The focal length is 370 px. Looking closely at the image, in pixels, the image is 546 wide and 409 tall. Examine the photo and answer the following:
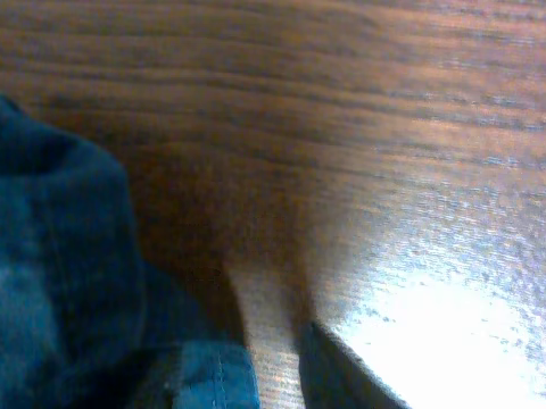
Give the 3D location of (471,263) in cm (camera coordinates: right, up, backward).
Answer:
(4.8, -1.4, -9.3)

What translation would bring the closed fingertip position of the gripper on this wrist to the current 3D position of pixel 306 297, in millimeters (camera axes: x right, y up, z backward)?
(17, 10, -4)

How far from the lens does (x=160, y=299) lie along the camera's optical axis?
0.317 feet

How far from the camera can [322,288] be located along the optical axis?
9.7 cm

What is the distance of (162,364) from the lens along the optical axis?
0.071m

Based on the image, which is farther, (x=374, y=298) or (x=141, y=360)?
(x=374, y=298)

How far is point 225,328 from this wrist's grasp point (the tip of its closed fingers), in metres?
0.009

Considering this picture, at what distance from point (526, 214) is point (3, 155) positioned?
0.127 meters

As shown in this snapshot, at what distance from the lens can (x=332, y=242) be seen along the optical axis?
9.4 cm

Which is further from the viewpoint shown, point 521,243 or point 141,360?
point 521,243

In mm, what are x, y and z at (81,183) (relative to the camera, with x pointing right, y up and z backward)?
(-48, 5, -88)

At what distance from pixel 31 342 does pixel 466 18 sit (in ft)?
0.429

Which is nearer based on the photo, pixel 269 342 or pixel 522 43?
pixel 522 43

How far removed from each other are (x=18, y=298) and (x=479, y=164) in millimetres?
119

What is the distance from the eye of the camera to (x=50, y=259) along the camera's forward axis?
3.56 inches

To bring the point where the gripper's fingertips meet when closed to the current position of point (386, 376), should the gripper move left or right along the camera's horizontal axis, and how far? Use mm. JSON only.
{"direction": "right", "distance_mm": 39}

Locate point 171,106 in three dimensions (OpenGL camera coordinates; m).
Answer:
(-0.025, 0.024, -0.089)

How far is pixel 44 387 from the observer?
0.312ft

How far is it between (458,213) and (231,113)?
5.9 cm

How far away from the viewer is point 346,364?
0.070 m

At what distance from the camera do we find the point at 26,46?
8.7 centimetres

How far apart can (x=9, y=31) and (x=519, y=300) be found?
5.64 inches

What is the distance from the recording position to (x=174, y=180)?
0.093m
